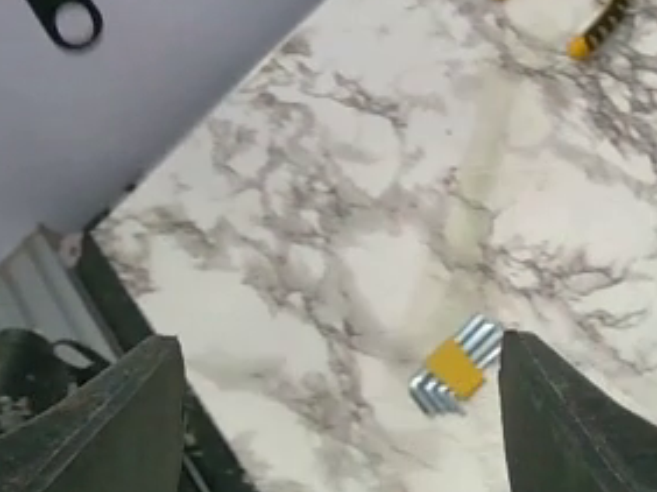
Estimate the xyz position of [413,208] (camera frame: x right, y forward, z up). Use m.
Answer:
(0.055, 0.585, 0.024)

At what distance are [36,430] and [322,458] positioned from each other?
16.79 inches

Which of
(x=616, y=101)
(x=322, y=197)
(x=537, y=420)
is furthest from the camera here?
(x=322, y=197)

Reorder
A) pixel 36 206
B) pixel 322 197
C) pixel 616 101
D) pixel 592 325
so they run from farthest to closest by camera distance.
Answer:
pixel 36 206
pixel 322 197
pixel 616 101
pixel 592 325

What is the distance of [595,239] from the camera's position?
1.636ft

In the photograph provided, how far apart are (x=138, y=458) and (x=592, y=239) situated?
41.7 cm

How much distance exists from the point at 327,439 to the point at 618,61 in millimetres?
290

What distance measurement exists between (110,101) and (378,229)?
304 mm

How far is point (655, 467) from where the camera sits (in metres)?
0.086

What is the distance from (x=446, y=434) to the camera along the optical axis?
485 millimetres

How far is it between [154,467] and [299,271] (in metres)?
0.480

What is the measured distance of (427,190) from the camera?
1.924ft

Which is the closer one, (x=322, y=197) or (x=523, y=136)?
(x=523, y=136)

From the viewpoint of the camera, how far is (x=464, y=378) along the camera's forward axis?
49.0cm

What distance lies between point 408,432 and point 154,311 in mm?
244

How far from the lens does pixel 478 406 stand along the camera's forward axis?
0.483 meters

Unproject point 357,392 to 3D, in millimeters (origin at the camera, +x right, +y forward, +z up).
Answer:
(17, 530, -85)

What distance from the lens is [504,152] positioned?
22.41 inches

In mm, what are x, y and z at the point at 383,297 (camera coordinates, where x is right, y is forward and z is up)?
(34, 558, -31)

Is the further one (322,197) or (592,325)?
(322,197)

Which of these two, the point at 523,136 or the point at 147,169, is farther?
the point at 147,169

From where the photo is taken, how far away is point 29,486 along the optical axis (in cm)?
8.8

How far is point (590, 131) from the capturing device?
0.541 meters
